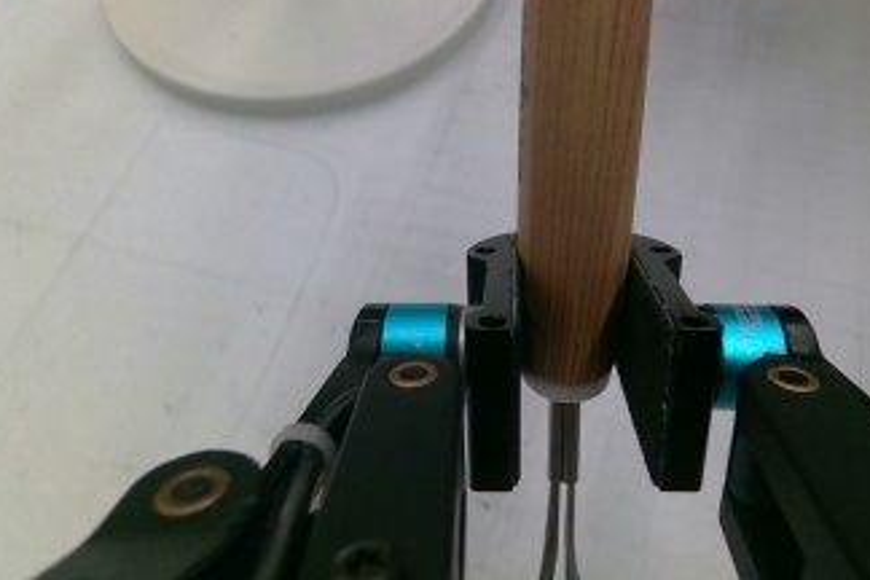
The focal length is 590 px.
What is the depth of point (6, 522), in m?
0.198
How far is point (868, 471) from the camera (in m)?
0.056
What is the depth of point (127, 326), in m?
0.230
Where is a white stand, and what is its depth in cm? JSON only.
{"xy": [269, 25], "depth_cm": 28.9}
